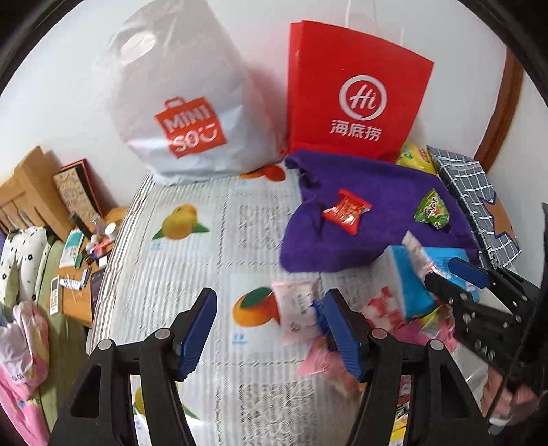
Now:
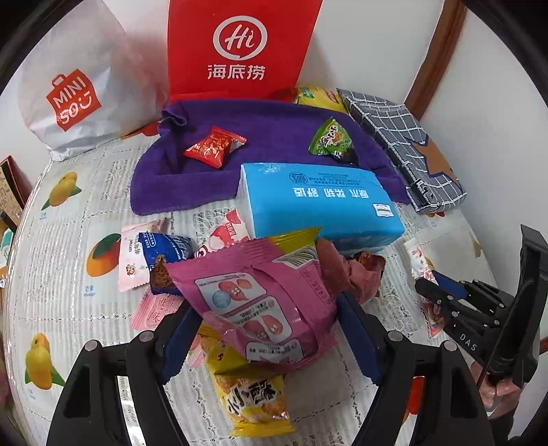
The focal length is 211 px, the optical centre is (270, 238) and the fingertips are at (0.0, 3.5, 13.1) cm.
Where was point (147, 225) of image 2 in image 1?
[304, 286]
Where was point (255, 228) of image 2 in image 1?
[405, 306]
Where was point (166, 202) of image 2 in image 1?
[318, 266]
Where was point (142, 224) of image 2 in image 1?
[297, 283]
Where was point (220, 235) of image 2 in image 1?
[375, 306]
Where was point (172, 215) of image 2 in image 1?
[319, 276]
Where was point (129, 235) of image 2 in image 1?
[286, 293]
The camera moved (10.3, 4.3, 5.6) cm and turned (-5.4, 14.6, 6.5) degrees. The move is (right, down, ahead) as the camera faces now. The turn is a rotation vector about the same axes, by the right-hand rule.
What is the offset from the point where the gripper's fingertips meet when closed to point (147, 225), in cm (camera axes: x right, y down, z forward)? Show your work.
In image 1: (304, 286)
Lens distortion: too large to triangulate
Depth ≈ 18.0 cm
Right of the camera ≈ -12.0 cm
Down from the camera ≈ -1.2 cm
Offset = (right, down, depth) - fingertips = (-12.0, -1.2, 18.0) - (0.0, 3.5, 13.1) = (-12.0, -4.7, 4.9) cm
Would the fingertips close on that exact spot? no
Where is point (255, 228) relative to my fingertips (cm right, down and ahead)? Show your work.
In image 1: (405, 306)
Lens distortion: too large to triangulate
Depth ≈ 14.9 cm
Right of the camera = (x - centre x) · depth / focal length = (255 - 270) · 14.9 / 211 = -1.1 cm
Down from the camera = (y - centre y) · depth / focal length = (228 - 238) · 14.9 / 211 = -0.7 cm
Offset = (right, down, depth) - fingertips = (-1.1, -0.7, 14.9) - (0.0, 3.5, 13.1) = (-1.1, -4.2, 1.8) cm
Would the fingertips close on that exact spot? no
